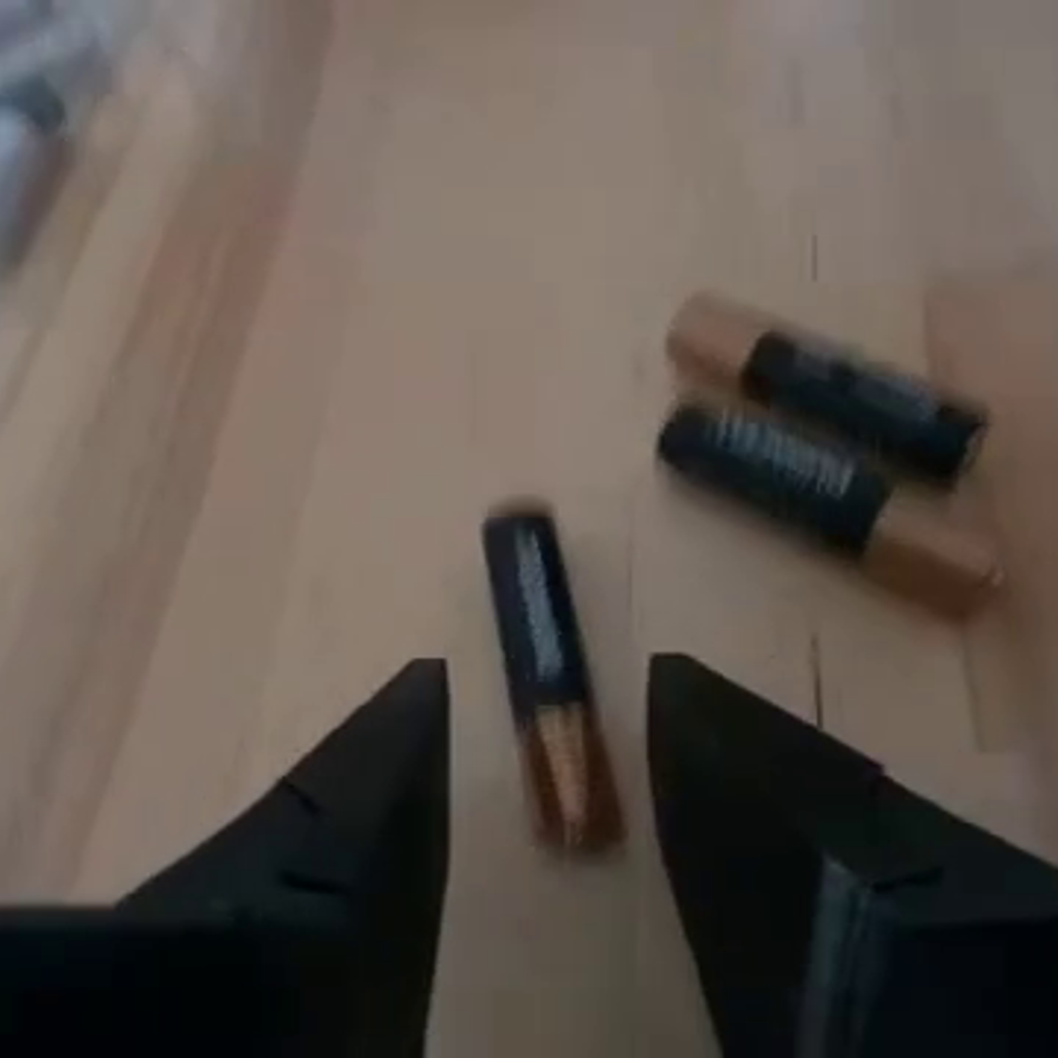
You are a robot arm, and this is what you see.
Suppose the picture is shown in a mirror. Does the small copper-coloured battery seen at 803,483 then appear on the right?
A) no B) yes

A

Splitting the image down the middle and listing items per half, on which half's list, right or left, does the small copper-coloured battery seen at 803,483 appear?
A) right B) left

A

